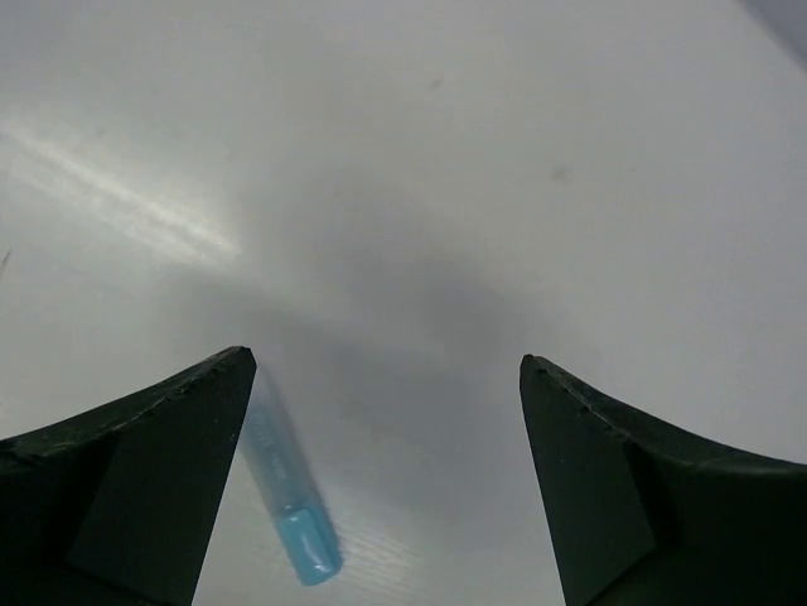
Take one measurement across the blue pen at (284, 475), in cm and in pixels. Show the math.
True size ≈ 2.4 cm
Edge pixels: (258, 487), (306, 467)
Apparent size = √((306 − 258)² + (487 − 467)²) = 52 px
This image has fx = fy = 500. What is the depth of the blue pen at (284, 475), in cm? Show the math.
Depth = focal length × true size / apparent size = 500 × 2.4 / 52 = 23.1 cm
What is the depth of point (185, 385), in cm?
11.0
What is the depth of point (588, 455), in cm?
9.5
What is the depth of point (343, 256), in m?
0.24
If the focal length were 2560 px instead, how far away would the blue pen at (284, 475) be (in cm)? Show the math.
Depth = focal length × true size / apparent size = 2560 × 2.4 / 52 = 118.2 cm
